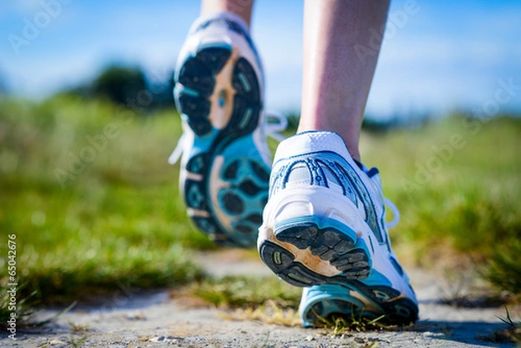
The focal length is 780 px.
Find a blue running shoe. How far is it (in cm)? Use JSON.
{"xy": [222, 131], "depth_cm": 85.4}
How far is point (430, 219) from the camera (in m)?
1.140
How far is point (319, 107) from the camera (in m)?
0.705
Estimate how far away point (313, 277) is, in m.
0.672
